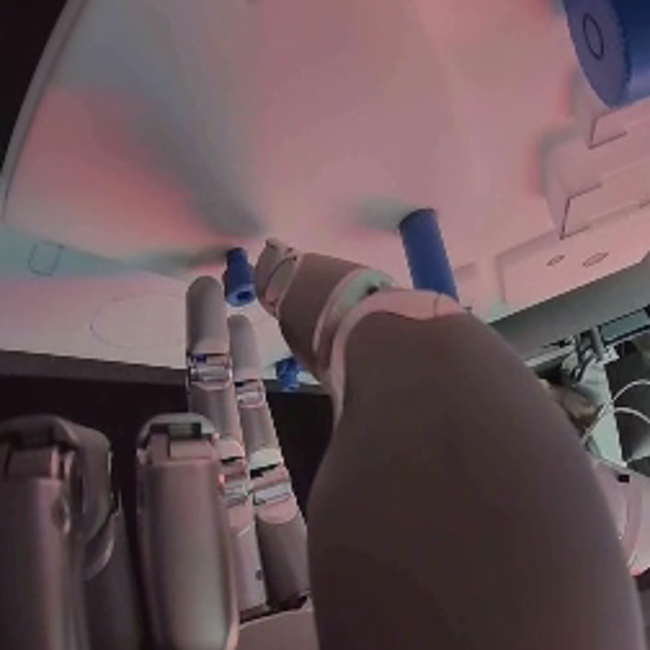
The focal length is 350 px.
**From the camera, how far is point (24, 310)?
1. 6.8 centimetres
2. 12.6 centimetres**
2. 12.6 centimetres

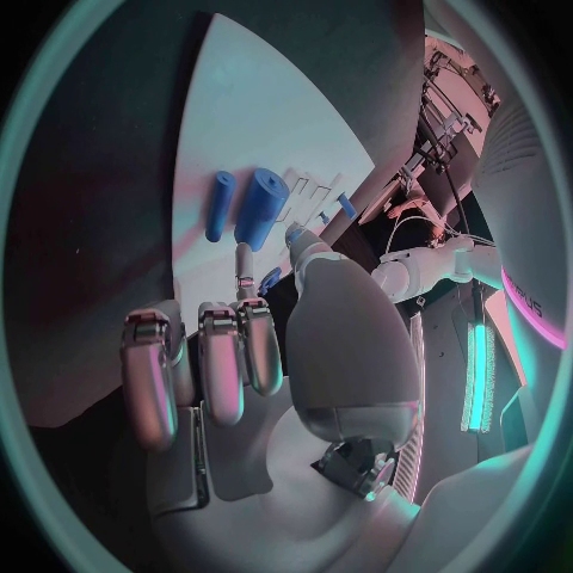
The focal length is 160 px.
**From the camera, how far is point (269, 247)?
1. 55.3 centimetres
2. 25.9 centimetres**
2. 25.9 centimetres

